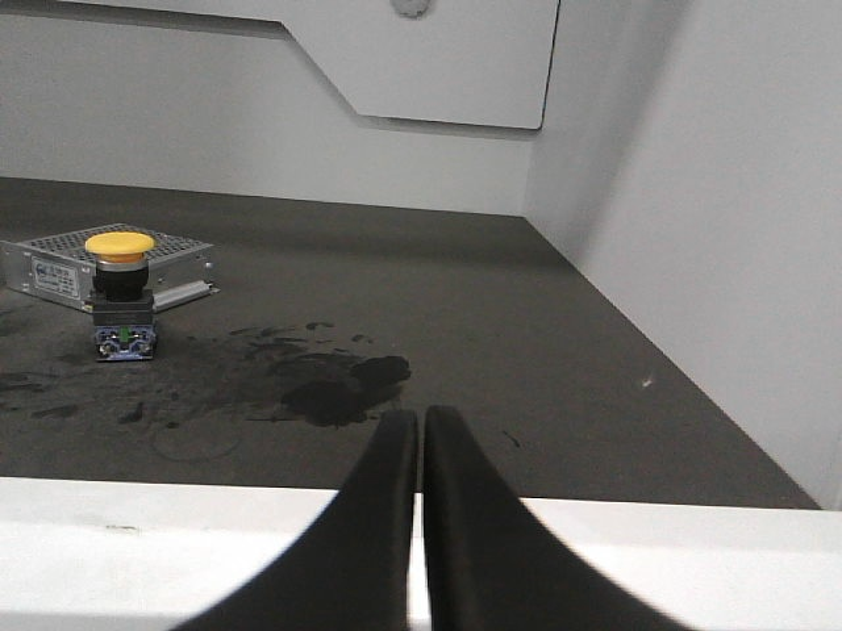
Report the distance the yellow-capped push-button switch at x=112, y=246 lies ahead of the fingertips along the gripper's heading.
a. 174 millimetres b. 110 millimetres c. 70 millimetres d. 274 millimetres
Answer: d
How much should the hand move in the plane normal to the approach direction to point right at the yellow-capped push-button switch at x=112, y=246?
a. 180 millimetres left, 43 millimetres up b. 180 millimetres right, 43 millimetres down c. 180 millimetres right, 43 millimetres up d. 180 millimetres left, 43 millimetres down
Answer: d
